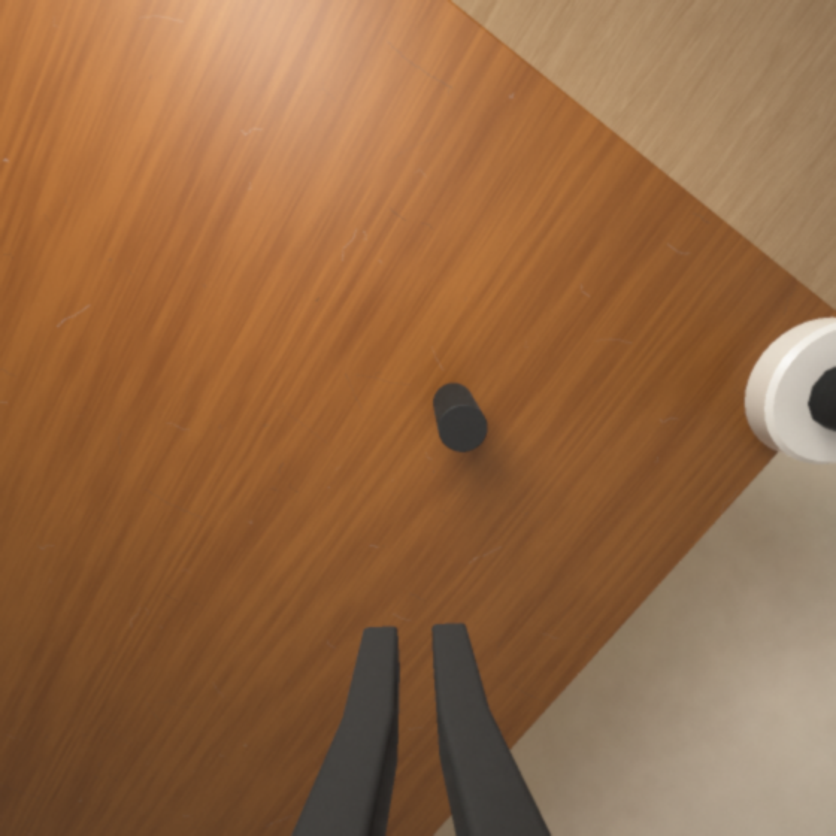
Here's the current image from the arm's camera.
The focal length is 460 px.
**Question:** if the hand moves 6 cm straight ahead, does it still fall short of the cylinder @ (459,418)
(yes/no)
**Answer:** Yes.

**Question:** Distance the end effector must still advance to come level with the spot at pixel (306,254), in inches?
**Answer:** 6.7 in.

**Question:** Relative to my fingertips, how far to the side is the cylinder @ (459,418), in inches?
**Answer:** Right: 0.9 in.

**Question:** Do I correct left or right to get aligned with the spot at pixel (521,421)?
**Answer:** Right.

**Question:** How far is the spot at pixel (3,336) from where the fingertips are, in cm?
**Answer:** 31.2 cm.

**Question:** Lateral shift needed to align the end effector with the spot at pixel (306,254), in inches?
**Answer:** Left: 2.4 in.

